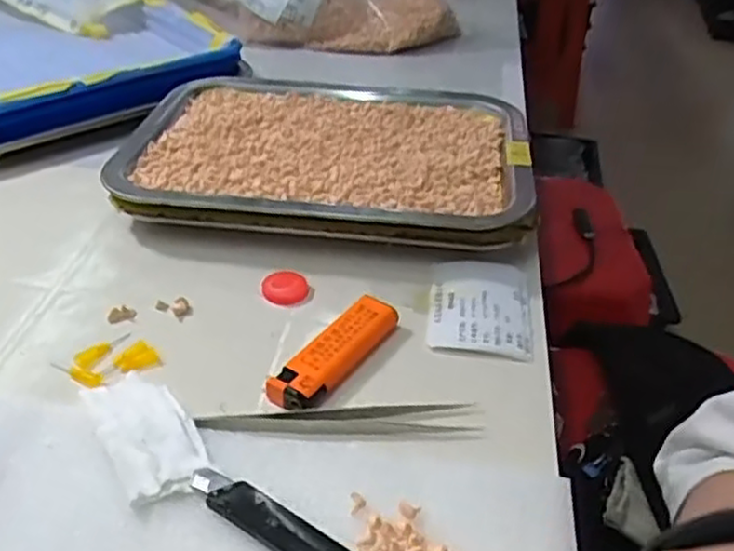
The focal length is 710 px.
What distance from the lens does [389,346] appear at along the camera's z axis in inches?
14.41

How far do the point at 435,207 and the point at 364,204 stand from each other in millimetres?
43

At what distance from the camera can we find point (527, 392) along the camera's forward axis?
341mm

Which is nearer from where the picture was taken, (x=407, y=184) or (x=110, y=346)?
(x=110, y=346)

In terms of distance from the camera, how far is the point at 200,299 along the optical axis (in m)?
0.389

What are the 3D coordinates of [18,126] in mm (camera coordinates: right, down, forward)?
(-239, -102, 488)

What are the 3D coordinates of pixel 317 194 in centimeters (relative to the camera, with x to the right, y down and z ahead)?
(-2.9, -4.8, 42.3)

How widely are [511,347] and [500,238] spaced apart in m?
0.071

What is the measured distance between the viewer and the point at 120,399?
0.323 metres

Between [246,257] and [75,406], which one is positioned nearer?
[75,406]

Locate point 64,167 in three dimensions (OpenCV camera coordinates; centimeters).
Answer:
(-21.2, -7.5, 49.9)

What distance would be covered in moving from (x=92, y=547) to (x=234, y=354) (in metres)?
0.120

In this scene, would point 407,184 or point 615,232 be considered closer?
point 407,184

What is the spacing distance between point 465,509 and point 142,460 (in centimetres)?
13.3

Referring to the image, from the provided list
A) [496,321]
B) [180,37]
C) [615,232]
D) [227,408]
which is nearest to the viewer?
[227,408]

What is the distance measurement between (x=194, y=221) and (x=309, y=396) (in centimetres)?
14.5

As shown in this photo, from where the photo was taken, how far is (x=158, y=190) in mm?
426

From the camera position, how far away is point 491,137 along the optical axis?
49.6 centimetres

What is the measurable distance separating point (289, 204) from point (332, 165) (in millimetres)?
61

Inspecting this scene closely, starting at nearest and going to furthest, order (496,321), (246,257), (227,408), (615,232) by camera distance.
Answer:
1. (227,408)
2. (496,321)
3. (246,257)
4. (615,232)

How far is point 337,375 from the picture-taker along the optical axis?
0.335 metres

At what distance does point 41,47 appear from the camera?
60.7cm

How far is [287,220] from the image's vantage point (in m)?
0.409
